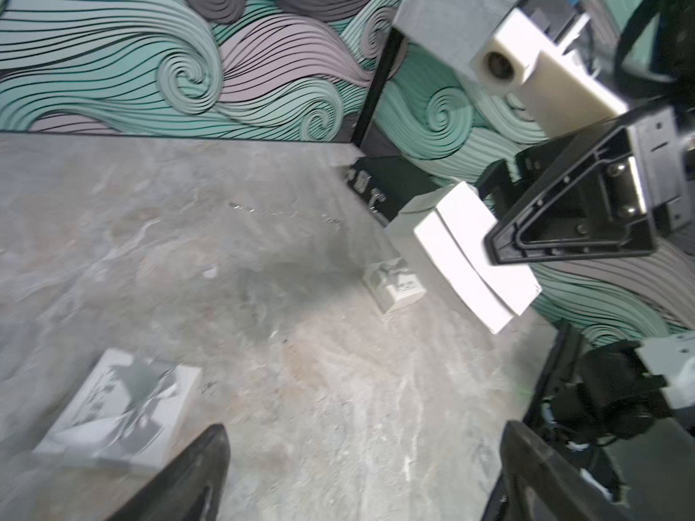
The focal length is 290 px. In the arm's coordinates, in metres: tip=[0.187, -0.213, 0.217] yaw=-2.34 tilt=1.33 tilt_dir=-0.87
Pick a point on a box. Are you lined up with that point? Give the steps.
Box: at (116, 426)
Spot straight below the gripper: below the image
Error right in the image ≈ -0.119 m
Error up in the image ≈ 0.050 m
Image right, in the arm's axes = (cos(yaw), sin(yaw)) = (cos(-2.34), sin(-2.34)) = (-0.696, -0.718)
Image up, in the arm's axes = (-sin(yaw), cos(yaw)) = (0.718, -0.696)
Move = error right × image right + error up × image up = -0.119 × (-0.696, -0.718) + 0.050 × (0.718, -0.696) = (0.119, 0.051) m
New position = tip + move = (0.187, -0.213) + (0.119, 0.051) = (0.306, -0.162) m
Distance to move = √(0.119² + 0.051²) = 0.129 m
Lined up (within 0.02 m)? 0.129 ≥ 0.02, so no
